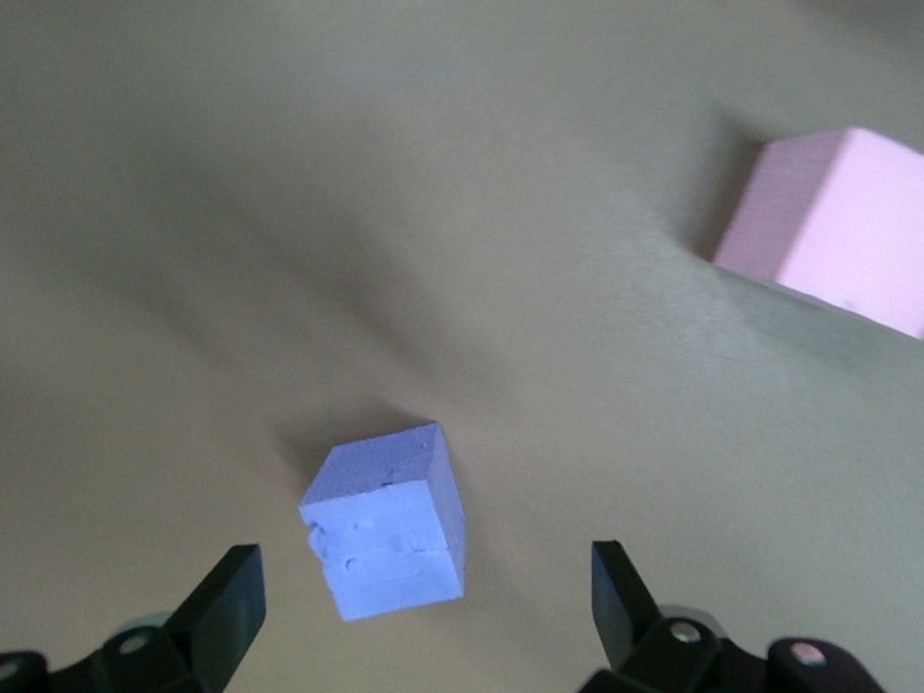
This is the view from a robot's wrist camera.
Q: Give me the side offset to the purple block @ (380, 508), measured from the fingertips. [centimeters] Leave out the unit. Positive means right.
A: -2.5
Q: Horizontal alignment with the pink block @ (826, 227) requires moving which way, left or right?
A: right
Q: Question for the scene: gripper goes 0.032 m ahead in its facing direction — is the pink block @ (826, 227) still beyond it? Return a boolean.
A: True
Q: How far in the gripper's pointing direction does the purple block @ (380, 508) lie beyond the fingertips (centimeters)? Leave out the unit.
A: 7.4
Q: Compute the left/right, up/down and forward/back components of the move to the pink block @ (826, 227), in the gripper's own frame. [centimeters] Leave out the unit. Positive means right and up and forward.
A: (14.4, 9.9, 5.0)
